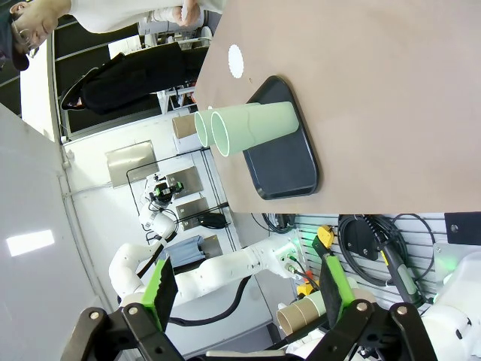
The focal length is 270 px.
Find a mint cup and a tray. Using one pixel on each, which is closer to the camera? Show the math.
Mint cup: pixel (243, 128), depth ~ 47.4 cm
Tray: pixel (282, 167), depth ~ 65.0 cm
Compare the depths: 47.4 < 65.0
Closer: mint cup
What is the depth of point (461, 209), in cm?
25.3
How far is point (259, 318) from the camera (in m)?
4.482
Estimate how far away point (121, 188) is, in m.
3.877
